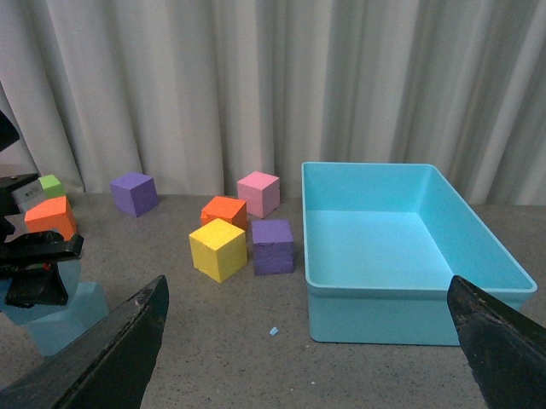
How wide should I open the fingers to get around the turquoise bin?
(A) 17.8 in (B) 10.8 in
B
Need depth of the turquoise bin from the camera.
(A) 11.3 in (B) 23.9 in (C) 5.4 in
B
